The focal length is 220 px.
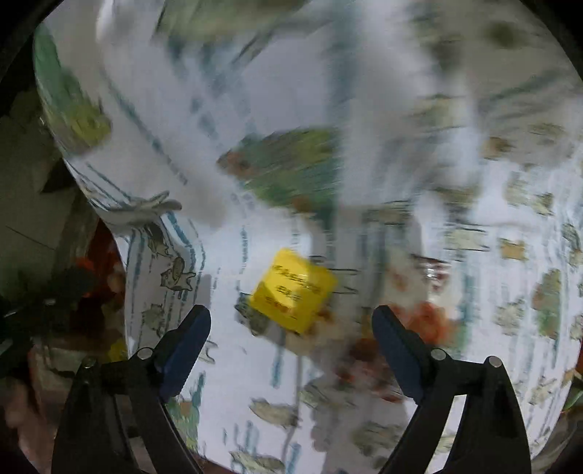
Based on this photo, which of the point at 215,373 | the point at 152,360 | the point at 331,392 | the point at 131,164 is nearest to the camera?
the point at 152,360

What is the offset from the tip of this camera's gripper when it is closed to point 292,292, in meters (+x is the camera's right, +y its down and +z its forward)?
(0.000, 0.002, 0.052)

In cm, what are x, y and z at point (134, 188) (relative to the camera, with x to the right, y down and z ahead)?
(-9.1, -3.3, 10.3)

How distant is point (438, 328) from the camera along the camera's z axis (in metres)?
0.140

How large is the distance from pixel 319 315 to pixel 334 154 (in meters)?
0.123

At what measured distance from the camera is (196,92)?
0.065 metres

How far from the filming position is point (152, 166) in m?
0.097

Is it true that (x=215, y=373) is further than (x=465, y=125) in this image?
Yes

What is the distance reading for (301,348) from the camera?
0.547ft

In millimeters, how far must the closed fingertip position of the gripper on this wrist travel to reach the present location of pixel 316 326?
52

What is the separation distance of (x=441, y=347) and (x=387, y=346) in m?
0.098

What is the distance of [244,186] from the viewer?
134 millimetres

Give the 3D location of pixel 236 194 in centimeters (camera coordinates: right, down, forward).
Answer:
(-3.7, -3.4, 14.5)

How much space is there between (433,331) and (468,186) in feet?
0.359

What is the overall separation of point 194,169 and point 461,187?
16.1 cm

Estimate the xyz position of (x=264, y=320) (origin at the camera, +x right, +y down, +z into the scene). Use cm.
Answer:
(-2.3, 6.4, 18.2)

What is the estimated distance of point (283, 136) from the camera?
0.088 meters

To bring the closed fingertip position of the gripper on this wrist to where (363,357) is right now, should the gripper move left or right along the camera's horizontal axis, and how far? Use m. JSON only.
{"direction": "right", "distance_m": 0.054}

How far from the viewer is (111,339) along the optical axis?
13.19 inches

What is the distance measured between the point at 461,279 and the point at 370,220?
0.098 metres

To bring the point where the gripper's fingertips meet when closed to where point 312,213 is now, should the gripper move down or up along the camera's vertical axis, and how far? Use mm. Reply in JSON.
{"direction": "up", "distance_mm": 59}

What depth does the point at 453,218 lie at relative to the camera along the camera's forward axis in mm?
158

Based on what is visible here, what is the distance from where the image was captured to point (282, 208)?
15.2 centimetres

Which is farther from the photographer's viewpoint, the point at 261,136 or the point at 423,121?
the point at 261,136

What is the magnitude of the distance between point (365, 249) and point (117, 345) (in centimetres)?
47.1

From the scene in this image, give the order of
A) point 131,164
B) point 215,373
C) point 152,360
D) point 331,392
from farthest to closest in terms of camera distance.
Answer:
point 215,373, point 331,392, point 131,164, point 152,360

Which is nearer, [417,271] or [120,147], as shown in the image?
[120,147]
